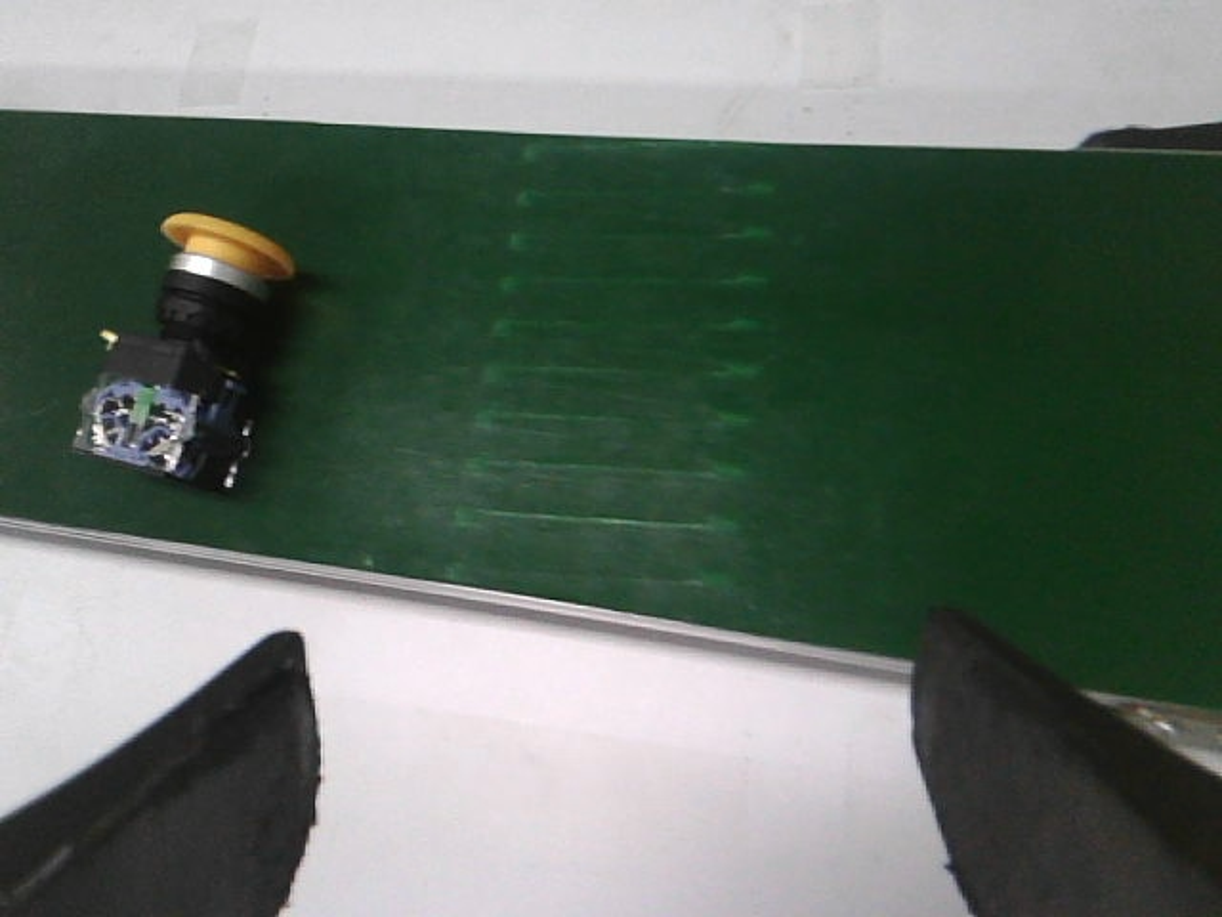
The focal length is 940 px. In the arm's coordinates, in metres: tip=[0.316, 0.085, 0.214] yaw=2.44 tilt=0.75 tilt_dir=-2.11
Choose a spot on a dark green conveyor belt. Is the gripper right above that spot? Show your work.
Dark green conveyor belt: pixel (799, 392)
Where the gripper would land: (724, 764)
Gap right in the image ~ 0.031 m
Gap up in the image ~ 0.093 m
Image right, in the arm's axes = (cos(yaw), sin(yaw)) = (cos(2.44), sin(2.44)) = (-0.764, 0.645)
Image up, in the arm's axes = (-sin(yaw), cos(yaw)) = (-0.645, -0.764)
Move = gap right * image right + gap up * image up = 0.031 * (-0.764, 0.645) + 0.093 * (-0.645, -0.764) = (-0.084, -0.051) m
Target = tip + move = (0.316, 0.085) + (-0.084, -0.051) = (0.232, 0.034) m
Distance to move = sqrt((-0.084)**2 + (-0.051)**2) = 0.098 m
Lined up (within 0.02 m)? 0.098 >= 0.02, so no
